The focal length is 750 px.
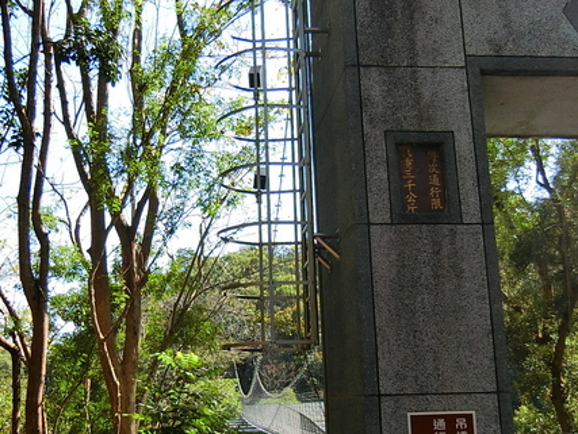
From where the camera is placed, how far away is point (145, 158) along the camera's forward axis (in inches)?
307

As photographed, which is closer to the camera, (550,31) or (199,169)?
(550,31)

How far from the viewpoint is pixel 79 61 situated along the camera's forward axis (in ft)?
24.0

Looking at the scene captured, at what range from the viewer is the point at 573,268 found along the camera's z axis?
1450 centimetres

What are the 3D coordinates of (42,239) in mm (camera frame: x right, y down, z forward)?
(-2096, 208, 6341)

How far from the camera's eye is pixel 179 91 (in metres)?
8.12

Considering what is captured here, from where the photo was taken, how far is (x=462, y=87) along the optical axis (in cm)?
496

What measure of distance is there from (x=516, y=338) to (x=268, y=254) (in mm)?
10525

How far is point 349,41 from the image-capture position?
4885 mm

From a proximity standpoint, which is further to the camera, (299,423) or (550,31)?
(299,423)

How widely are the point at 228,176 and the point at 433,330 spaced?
505 cm

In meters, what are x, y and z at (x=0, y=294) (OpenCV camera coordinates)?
(-2.70, 0.73, 6.91)

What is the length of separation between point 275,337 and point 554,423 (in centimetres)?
1058

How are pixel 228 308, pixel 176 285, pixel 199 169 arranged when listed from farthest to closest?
pixel 228 308, pixel 176 285, pixel 199 169

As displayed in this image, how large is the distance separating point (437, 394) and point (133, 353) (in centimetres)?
510

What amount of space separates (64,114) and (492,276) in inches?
195

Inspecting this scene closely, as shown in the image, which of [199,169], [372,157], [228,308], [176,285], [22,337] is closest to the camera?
[372,157]

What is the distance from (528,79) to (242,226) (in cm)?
227

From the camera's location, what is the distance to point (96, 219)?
325 inches

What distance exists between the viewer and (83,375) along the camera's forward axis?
31.9 feet

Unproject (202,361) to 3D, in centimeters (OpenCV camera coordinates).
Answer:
(-110, 184, 931)

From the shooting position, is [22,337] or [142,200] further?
[142,200]

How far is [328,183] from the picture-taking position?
550 cm
